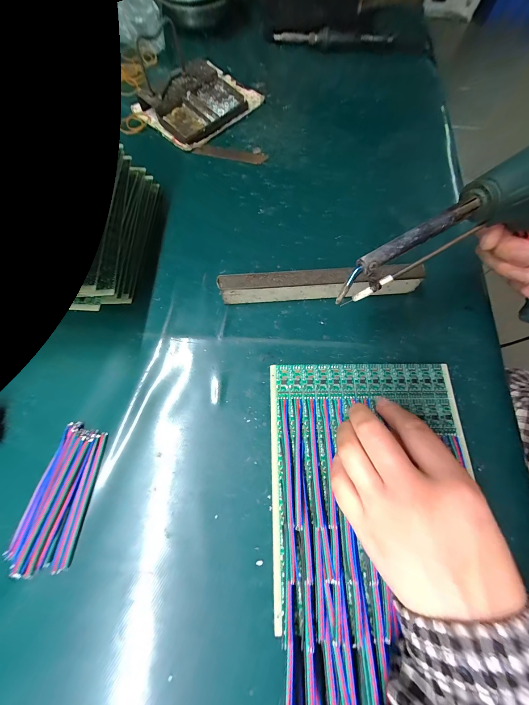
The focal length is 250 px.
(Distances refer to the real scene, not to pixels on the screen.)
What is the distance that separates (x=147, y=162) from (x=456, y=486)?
1.500 feet

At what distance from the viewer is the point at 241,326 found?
25.5cm

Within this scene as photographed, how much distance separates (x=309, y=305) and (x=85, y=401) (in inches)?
9.26

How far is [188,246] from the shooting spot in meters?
0.289

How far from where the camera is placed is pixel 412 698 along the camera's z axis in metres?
0.127

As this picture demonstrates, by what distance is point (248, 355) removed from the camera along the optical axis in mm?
244

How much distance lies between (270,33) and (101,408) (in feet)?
1.967

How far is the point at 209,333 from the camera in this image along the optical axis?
0.252 m

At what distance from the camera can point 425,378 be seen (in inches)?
9.09

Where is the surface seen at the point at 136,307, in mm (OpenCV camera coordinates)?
(-134, -47, 260)

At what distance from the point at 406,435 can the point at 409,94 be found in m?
0.569

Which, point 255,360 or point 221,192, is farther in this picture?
point 221,192

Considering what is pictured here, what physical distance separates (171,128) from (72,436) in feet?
1.256

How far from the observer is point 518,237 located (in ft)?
0.631

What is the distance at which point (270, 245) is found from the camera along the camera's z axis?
11.37 inches

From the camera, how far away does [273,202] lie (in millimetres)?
307

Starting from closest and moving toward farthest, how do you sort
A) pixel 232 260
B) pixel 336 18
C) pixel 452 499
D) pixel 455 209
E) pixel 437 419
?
pixel 452 499 → pixel 455 209 → pixel 437 419 → pixel 232 260 → pixel 336 18

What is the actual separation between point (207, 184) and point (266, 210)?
89mm

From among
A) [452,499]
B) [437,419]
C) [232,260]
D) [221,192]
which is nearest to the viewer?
[452,499]

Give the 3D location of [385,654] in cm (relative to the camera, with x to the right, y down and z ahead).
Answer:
(7.8, 19.4, 16.0)

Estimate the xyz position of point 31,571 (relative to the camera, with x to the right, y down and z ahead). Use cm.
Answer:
(-17.1, 16.0, 18.3)

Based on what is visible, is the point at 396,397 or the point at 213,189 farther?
the point at 213,189
